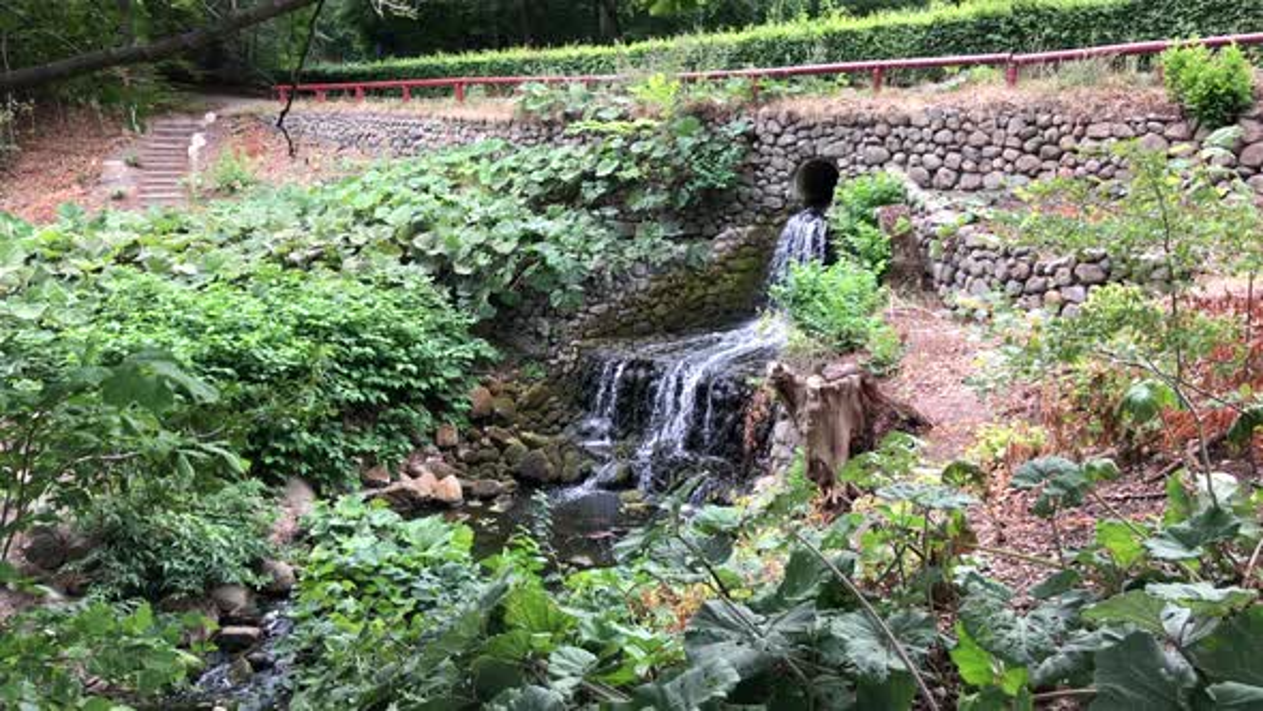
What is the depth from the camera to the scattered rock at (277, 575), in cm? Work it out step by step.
Opposite edges: (279, 559), (279, 596)
Actual size across the line of sight ≈ 25.9 cm
Size in the image = 596 - 559 = 37 px
Focal length ≈ 970 px
Depth = focal length * actual size / size in the image = 970 * 25.9 / 37 = 679.0 cm
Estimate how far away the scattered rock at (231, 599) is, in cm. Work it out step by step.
Opposite edges: (211, 600), (255, 600)
Actual size across the line of sight ≈ 28.7 cm
Size in the image = 255 - 211 = 44 px
Depth = focal length * actual size / size in the image = 970 * 28.7 / 44 = 632.7 cm
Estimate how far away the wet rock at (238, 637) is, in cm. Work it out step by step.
Opposite edges: (213, 637), (262, 637)
Actual size across the line of sight ≈ 30.2 cm
Size in the image = 262 - 213 = 49 px
Depth = focal length * actual size / size in the image = 970 * 30.2 / 49 = 597.8 cm
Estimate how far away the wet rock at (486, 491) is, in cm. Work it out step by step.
Opposite edges: (463, 494), (510, 490)
Actual size across the line of sight ≈ 44.0 cm
Size in the image = sqrt((510 - 463)^2 + (494 - 490)^2) = 47 px
Depth = focal length * actual size / size in the image = 970 * 44.0 / 47 = 908.1 cm
